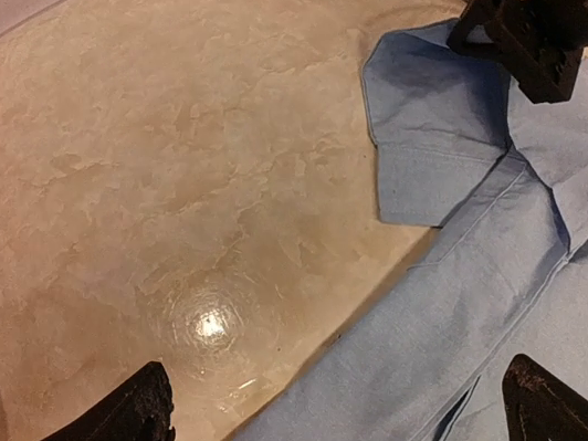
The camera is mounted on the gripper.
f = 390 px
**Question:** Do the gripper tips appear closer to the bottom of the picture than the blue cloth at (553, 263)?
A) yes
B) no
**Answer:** A)

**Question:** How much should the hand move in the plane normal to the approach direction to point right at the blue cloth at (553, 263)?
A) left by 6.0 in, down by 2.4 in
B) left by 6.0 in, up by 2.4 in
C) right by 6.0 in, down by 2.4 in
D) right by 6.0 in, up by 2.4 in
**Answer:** C)

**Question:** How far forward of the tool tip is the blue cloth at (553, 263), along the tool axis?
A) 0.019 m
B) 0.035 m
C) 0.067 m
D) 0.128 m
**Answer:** D)

